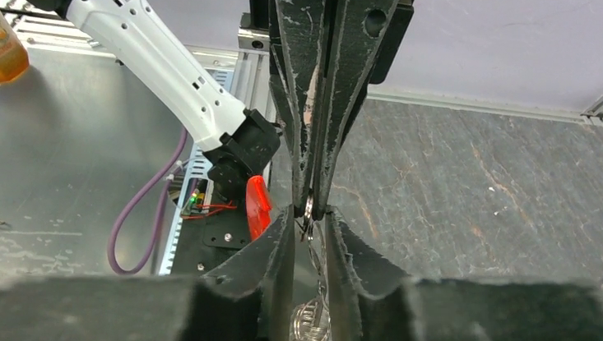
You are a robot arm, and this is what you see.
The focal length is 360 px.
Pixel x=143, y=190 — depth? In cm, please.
Roughly 50.6 centimetres.
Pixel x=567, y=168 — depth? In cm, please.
Roughly 64.4 centimetres.
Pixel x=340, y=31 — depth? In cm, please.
Roughly 12.4 centimetres.
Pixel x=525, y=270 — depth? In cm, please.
Roughly 52.7 centimetres.
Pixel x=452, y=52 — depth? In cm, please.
Roughly 68.3 centimetres.
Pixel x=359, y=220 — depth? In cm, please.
Roughly 54.2 centimetres.
